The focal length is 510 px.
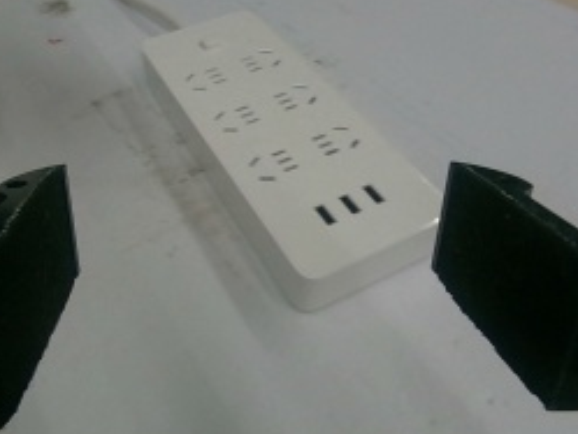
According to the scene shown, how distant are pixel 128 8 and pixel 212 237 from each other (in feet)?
0.843

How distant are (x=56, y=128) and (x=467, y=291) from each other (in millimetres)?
289

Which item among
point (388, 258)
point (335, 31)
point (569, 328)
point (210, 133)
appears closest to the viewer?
point (569, 328)

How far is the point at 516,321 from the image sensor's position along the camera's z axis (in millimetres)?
95

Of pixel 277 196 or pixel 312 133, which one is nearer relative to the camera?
pixel 277 196

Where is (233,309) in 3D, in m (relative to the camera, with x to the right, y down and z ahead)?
(-0.027, 0.045, 0.242)

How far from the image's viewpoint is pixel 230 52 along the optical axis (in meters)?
0.327

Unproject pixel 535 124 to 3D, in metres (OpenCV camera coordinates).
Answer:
(0.152, -0.058, 0.342)

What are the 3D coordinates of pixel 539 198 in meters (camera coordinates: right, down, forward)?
(0.137, -0.010, 0.301)

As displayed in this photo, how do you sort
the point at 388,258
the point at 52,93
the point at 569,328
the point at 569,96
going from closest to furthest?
the point at 569,328
the point at 388,258
the point at 52,93
the point at 569,96

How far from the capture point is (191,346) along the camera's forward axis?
0.228m

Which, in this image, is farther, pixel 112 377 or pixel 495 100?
pixel 495 100

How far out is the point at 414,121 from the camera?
0.337m

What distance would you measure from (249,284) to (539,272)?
175 mm

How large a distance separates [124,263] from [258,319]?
0.250 feet

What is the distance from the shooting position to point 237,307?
0.796ft

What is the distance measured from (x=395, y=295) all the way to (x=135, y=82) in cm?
23.1

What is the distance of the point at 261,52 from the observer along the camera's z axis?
32.8 cm

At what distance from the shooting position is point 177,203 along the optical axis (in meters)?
0.281

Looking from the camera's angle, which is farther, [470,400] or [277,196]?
[277,196]

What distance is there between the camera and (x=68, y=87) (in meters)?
0.343

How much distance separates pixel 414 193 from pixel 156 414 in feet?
0.517

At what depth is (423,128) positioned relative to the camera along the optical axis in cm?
33.4
